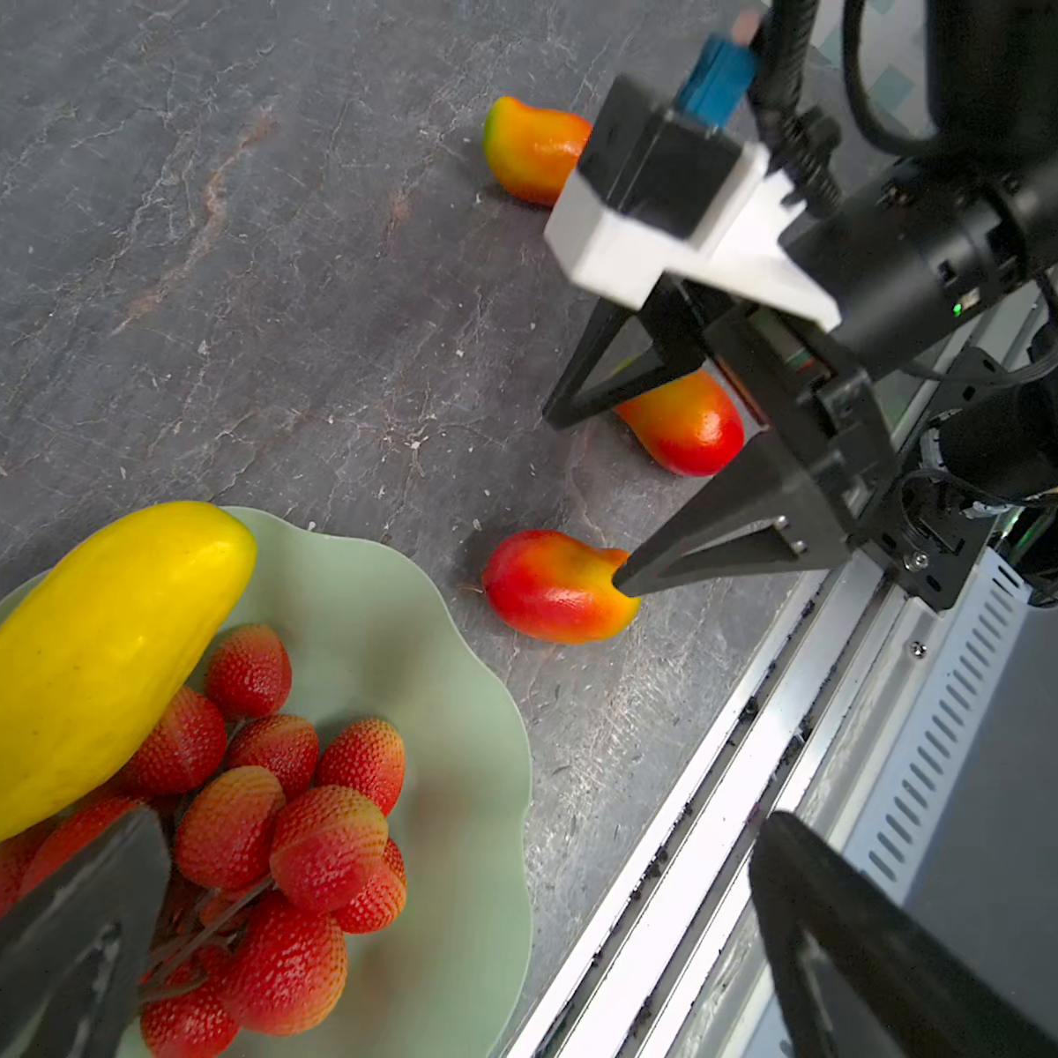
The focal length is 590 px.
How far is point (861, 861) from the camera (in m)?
0.314
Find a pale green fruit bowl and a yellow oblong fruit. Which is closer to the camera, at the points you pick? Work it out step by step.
Pale green fruit bowl: pixel (467, 697), depth ≈ 24.5 cm
Yellow oblong fruit: pixel (81, 678), depth ≈ 17.6 cm
Depths: 17.6 < 24.5
Answer: yellow oblong fruit
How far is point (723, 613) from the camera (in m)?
0.341
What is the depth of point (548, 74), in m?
0.448
